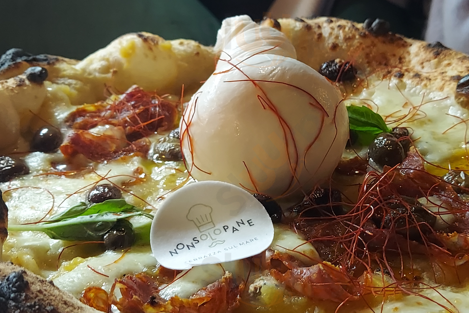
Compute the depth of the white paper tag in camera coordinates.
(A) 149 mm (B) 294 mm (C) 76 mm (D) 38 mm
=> (B) 294 mm
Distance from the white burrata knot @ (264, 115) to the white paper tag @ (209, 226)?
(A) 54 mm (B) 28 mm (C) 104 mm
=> (A) 54 mm
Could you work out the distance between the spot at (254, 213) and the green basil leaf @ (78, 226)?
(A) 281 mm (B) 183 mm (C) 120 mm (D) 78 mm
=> (D) 78 mm
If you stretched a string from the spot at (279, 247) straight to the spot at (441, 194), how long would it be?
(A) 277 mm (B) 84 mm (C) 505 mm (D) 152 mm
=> (B) 84 mm
